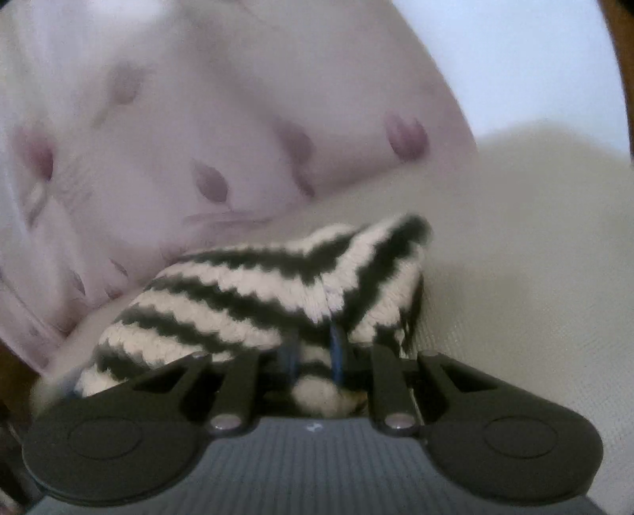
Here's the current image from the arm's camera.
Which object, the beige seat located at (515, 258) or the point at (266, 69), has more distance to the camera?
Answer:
The point at (266, 69).
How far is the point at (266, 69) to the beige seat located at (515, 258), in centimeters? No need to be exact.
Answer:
~34 cm.
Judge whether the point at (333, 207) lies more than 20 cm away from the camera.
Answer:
Yes.
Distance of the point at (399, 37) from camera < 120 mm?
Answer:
No.
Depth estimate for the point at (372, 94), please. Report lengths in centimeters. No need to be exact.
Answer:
~33 cm.
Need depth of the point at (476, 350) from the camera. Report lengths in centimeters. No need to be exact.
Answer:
~14 cm.
